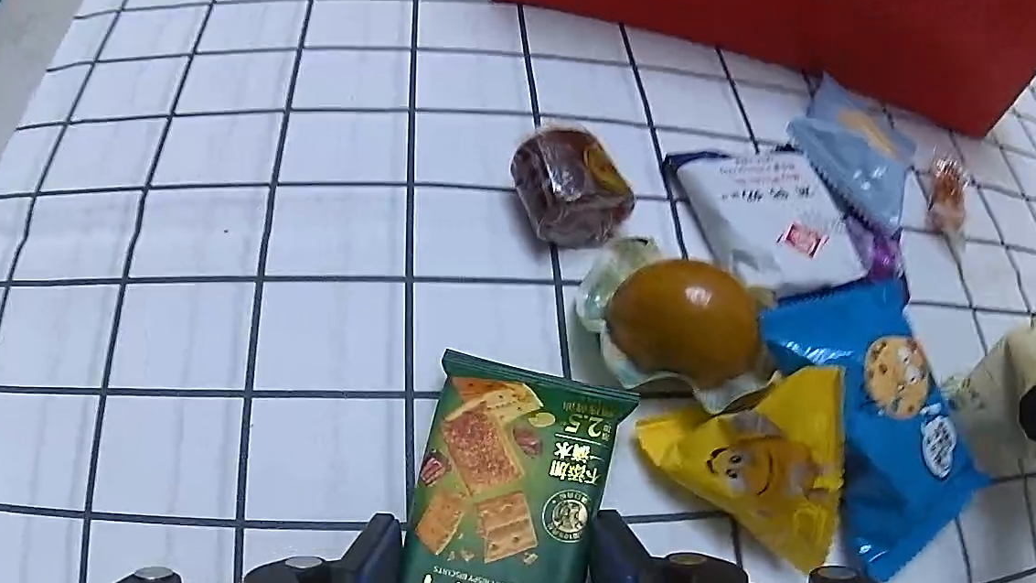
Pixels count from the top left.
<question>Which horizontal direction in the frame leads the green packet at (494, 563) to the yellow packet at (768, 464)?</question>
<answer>Right.</answer>
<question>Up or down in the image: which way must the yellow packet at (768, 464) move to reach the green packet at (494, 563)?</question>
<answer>Down.</answer>
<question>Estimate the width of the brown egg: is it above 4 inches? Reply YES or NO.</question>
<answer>NO.</answer>
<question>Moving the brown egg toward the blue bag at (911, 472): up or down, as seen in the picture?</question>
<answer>Down.</answer>
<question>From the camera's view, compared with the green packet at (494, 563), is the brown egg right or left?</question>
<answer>Right.</answer>
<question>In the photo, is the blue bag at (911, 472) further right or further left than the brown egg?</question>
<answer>Right.</answer>
